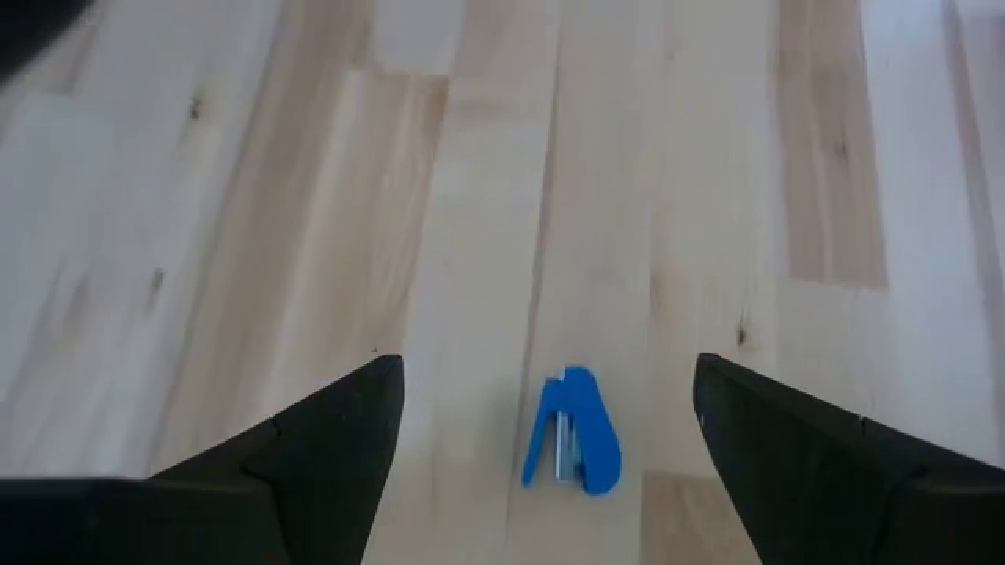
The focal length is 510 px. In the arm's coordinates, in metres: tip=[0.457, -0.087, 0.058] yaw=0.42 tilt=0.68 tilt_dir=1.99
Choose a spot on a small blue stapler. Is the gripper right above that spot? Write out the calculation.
Small blue stapler: pixel (573, 452)
Going straight down, the gripper lands at: (538, 404)
Gap right in the picture ≈ 0.010 m
Gap up in the picture ≈ -0.014 m
Picture right, in the arm's axes = (cos(yaw), sin(yaw)) = (cos(0.42), sin(0.42)) = (0.913, 0.408)
Picture up, in the arm's axes = (-sin(yaw), cos(yaw)) = (-0.408, 0.913)
Move = gap right × picture right + gap up × picture up = 0.010 × (0.913, 0.408) + (-0.014) × (-0.408, 0.913) = (0.015, -0.009) m
New position = tip + move = (0.457, -0.087) + (0.015, -0.009) = (0.472, -0.096) m
Distance to move = √(0.015² + (-0.009)²) = 0.017 m
Lined up (within 0.02 m)? 0.017 < 0.02, so yes
